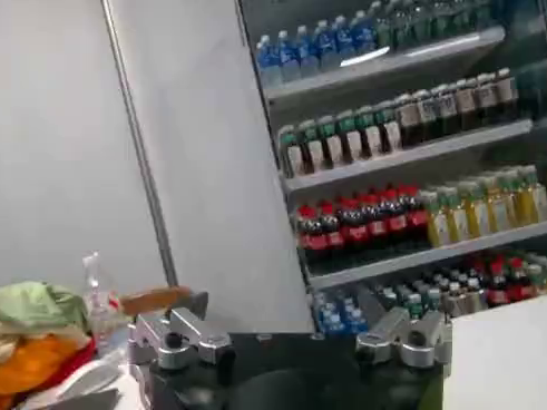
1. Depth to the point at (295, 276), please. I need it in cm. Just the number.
185.4
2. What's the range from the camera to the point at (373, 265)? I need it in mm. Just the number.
1273
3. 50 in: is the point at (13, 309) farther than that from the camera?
No.
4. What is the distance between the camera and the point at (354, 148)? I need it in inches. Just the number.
52.0
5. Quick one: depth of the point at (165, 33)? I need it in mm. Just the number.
1858
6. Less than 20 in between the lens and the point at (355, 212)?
No.
